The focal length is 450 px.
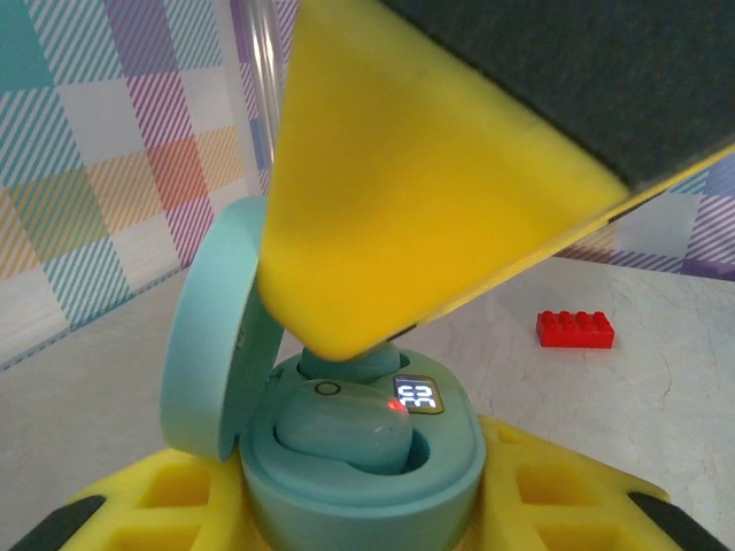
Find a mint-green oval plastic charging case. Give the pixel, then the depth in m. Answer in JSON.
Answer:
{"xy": [442, 466], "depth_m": 0.061}

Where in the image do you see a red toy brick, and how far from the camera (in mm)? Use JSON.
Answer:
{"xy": [574, 328], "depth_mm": 428}

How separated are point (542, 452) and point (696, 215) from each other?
25.86 inches

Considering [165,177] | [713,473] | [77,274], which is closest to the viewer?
[713,473]

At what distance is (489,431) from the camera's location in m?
0.08

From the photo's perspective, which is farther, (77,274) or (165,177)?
(165,177)

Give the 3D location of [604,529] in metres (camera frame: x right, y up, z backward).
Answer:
(0.029, -0.031, -0.054)

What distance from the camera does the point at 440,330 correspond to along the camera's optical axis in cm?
47.2

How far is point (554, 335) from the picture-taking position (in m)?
0.43

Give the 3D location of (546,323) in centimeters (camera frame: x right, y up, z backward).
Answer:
(17.9, -4.5, -43.4)

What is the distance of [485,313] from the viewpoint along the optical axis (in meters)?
0.49

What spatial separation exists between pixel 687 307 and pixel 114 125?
27.34 inches

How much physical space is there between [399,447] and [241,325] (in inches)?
1.11

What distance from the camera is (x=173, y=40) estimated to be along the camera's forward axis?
2.002 ft

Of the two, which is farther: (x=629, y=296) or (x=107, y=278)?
(x=107, y=278)

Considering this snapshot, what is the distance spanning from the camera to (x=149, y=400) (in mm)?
406

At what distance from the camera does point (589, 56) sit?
0.117 feet

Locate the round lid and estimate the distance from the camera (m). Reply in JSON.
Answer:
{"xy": [207, 344], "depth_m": 0.053}

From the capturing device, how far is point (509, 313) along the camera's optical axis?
490mm

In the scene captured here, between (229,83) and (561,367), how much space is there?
0.63m

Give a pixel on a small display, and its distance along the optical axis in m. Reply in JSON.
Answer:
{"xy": [417, 394], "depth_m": 0.079}
